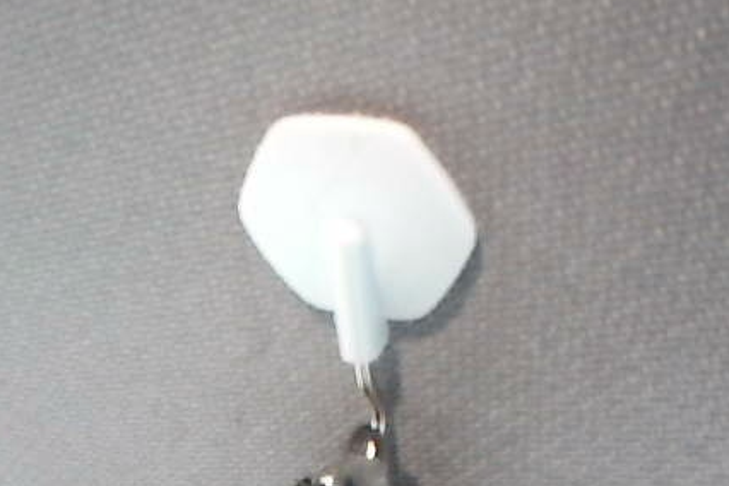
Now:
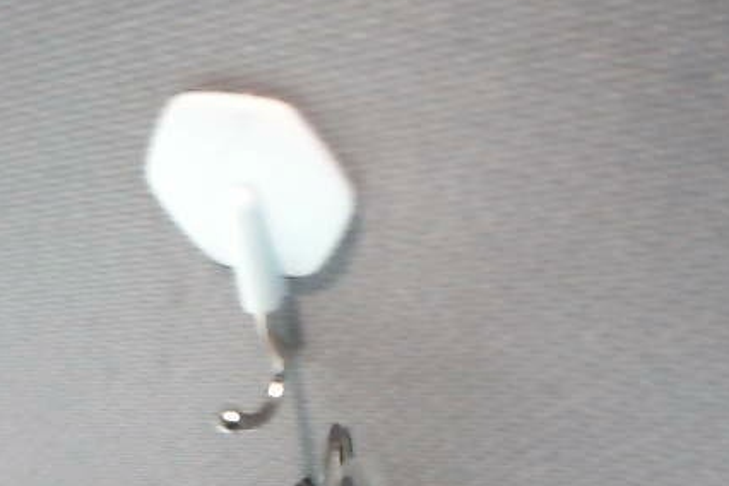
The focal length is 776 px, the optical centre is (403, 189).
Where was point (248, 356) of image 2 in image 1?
[337, 413]
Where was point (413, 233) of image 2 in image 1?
[540, 270]
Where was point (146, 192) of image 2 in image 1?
[235, 229]
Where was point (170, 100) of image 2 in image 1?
[271, 124]
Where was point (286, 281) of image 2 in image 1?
[390, 326]
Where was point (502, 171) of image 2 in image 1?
[652, 196]
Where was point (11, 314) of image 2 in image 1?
[73, 369]
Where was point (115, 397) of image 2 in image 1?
[183, 462]
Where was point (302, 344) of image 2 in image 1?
[400, 399]
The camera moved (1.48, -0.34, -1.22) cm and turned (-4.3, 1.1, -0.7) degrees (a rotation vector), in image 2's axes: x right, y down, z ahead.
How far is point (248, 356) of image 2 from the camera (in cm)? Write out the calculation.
In image 1: (337, 413)
Lens distortion: small
With the camera's turn undone = (337, 413) rotated by (4.3, -1.1, 0.7) degrees = (321, 351)
Parallax in x = 321 − 248 = 73 px
Pixels from centre = 321 − 403 = -82 px
Depth = (focal length × move right − pixels from centre × move ahead) / parallax = (776 × 1.48 − (-82) × (-1.22)) / 73 = (1148.48 − 100.04) / 73 = 1048.44 / 73 = 14.4 cm
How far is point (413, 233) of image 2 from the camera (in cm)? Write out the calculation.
In image 1: (540, 270)
Lens distortion: small
With the camera's turn undone = (540, 270) rotated by (4.3, -1.1, 0.7) degrees = (523, 213)
Parallax in x = 523 − 413 = 110 px
Pixels from centre = 523 − 403 = 120 px
Depth = (focal length × move right − pixels from centre × move ahead) / parallax = (776 × 1.48 − 120 × (-1.22)) / 110 = (1148.48 − (-146.4)) / 110 = 1294.88 / 110 = 11.8 cm
